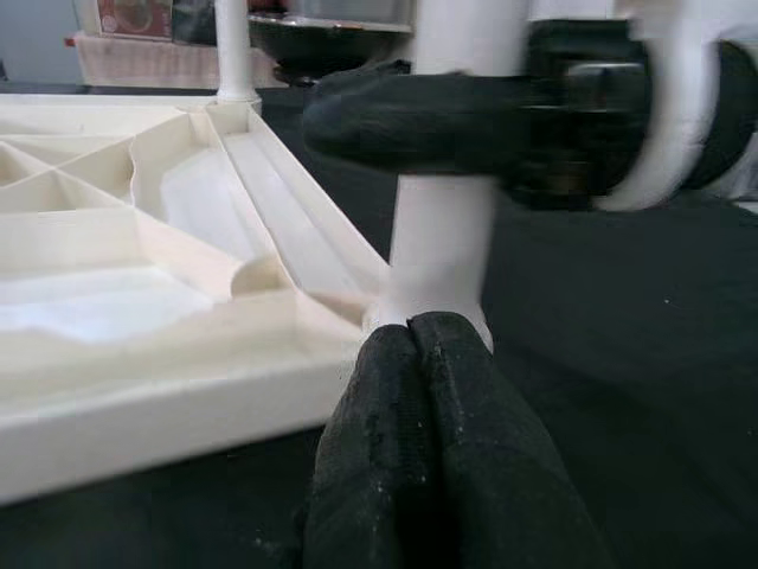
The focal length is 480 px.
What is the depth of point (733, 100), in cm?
12.4
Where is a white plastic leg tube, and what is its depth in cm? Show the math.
Location: (232, 29)
Opposite edges: (218, 51), (248, 50)
Size in pixels = √((248 - 218)² + (51 - 50)²) = 30 px
Real size ≈ 3.1 cm
Depth = focal length · real size / size in pixels = 480 · 3.1 / 30 = 49.6 cm
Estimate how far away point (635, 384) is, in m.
0.24
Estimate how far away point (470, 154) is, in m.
0.13
